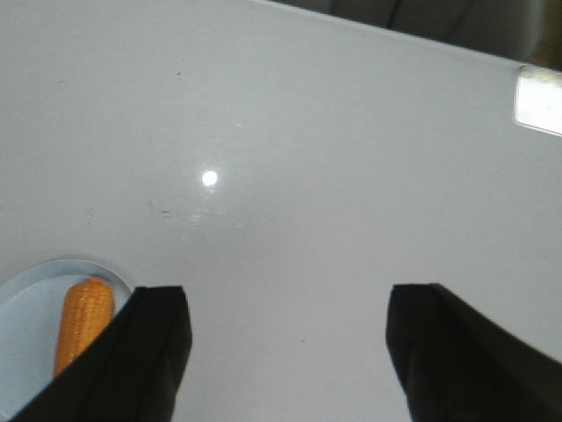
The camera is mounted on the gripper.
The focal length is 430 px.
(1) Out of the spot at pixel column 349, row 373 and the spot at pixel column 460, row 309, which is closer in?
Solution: the spot at pixel column 460, row 309
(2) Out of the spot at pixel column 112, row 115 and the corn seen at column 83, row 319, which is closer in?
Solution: the corn seen at column 83, row 319
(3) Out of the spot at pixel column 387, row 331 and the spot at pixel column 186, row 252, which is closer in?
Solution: the spot at pixel column 387, row 331
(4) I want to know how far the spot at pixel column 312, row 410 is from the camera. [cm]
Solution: roughly 46.2 cm
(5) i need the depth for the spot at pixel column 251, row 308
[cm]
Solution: roughly 50.3 cm
